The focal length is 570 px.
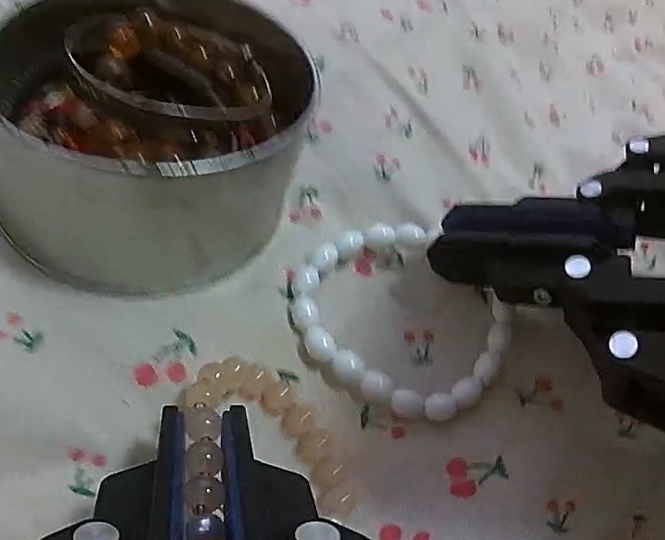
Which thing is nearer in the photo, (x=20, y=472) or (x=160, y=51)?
(x=20, y=472)

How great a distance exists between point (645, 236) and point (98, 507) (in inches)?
6.59

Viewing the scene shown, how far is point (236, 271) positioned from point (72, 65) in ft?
0.260

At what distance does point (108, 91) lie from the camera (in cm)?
14.6

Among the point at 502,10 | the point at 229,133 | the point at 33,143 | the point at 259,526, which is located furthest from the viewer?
the point at 502,10

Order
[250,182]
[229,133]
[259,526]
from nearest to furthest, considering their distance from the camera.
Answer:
[259,526] < [250,182] < [229,133]

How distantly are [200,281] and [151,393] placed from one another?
36 mm

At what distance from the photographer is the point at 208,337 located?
0.498 ft

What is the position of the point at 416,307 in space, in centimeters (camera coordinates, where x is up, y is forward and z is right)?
(-1.2, 18.1, 2.7)

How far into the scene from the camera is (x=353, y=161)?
202mm

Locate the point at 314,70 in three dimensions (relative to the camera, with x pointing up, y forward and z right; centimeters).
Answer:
(5.7, 15.9, -0.3)

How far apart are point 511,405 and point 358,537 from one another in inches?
3.87

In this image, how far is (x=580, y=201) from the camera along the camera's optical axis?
0.159 meters

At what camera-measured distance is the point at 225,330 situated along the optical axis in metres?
0.154

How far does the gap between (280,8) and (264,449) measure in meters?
0.189

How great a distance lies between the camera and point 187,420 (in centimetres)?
12.4

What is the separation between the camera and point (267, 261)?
0.171 m

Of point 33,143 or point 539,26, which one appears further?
point 539,26

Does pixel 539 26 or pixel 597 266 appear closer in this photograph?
pixel 597 266

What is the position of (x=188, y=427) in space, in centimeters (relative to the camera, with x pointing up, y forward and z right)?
(-3.6, 12.3, -3.1)

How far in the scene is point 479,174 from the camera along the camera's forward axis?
0.724ft

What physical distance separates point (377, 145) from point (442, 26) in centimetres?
9.9

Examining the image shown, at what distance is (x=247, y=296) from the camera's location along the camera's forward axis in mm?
162
